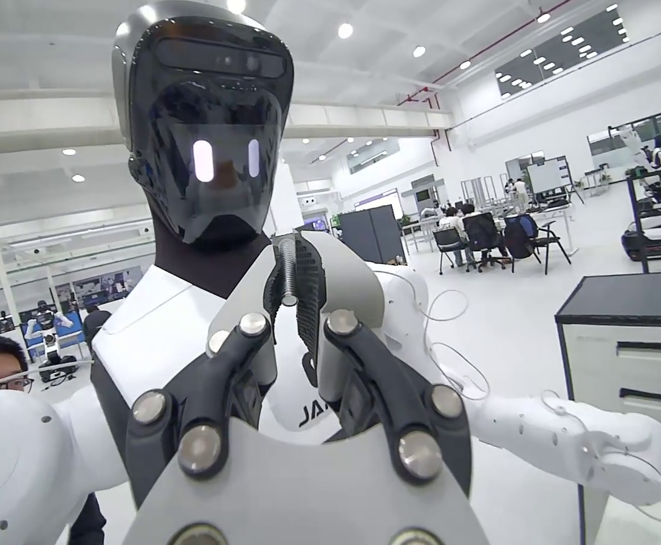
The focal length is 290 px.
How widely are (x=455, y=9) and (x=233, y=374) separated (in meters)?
6.63

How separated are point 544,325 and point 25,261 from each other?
780.3 cm

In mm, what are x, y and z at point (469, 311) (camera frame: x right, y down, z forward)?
(1428, 408, 3128)

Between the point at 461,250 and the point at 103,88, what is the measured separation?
5670 mm

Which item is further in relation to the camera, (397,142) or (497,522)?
(397,142)

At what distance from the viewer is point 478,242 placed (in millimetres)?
3638

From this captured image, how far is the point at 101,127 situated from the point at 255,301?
517.6 cm

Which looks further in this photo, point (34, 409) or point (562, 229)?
point (562, 229)

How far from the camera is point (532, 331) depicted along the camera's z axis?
7.820 feet

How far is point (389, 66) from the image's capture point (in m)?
5.53

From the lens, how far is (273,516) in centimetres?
5.1

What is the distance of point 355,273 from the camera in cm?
10.4

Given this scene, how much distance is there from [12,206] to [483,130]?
9.71m

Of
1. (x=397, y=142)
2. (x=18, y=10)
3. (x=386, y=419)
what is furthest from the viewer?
(x=397, y=142)

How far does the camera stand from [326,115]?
19.431 ft

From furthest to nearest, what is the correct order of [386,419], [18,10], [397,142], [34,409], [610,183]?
[397,142], [610,183], [18,10], [34,409], [386,419]

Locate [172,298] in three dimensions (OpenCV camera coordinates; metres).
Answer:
(-0.156, 0.025, 0.277)

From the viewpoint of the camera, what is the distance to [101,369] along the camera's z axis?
249mm

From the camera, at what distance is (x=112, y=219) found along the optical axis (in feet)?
17.67

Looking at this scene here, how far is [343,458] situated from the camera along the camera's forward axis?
2.37 inches

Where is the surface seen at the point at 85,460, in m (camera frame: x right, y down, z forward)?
(-0.201, 0.156, 0.228)

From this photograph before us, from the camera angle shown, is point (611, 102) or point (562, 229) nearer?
point (562, 229)

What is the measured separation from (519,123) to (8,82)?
8772 mm
